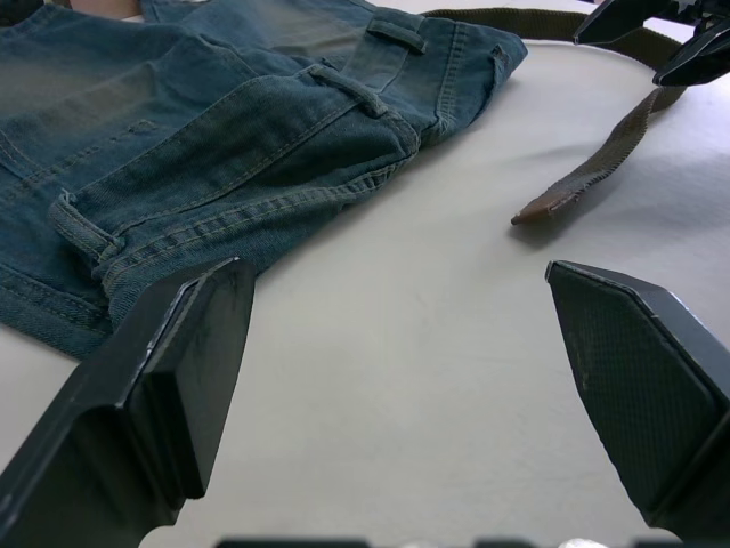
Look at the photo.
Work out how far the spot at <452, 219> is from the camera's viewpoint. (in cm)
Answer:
25.5 centimeters
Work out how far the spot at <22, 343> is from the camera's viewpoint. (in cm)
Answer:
19.2 centimeters
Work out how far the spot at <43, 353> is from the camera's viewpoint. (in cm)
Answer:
18.9 centimeters
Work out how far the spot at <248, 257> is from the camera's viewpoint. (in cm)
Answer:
22.3 centimeters
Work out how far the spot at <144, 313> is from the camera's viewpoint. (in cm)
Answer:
6.6 centimeters
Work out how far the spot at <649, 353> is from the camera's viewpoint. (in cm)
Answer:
6.6 centimeters
